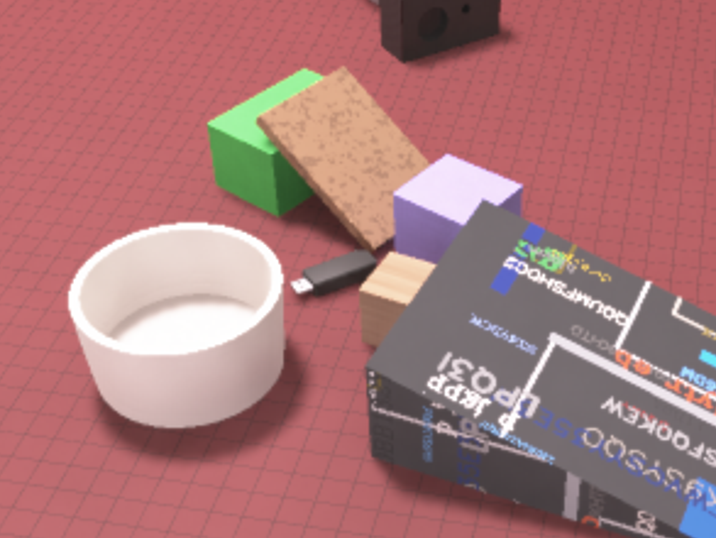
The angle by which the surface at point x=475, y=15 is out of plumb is 1°.
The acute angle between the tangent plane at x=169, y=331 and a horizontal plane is 0°.
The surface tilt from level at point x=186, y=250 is 87°.
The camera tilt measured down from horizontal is 38°.
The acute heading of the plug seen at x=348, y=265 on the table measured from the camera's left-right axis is 28°.
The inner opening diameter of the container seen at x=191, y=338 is 3 in.
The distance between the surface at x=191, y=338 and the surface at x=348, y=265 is 3 in.
